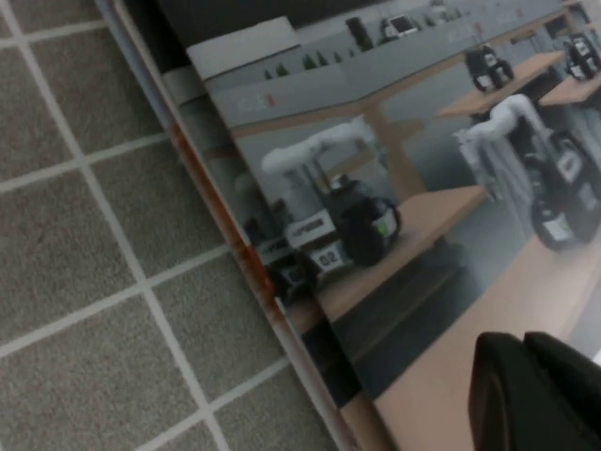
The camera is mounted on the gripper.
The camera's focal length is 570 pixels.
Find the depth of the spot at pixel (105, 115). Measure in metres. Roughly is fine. 0.17 metres
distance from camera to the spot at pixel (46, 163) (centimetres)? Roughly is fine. 16 centimetres
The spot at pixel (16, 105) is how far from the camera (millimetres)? 161 millimetres
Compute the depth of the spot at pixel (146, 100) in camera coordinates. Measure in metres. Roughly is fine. 0.18 metres
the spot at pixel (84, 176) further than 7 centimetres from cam yes
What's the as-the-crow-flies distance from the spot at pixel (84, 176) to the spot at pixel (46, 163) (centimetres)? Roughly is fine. 1 centimetre
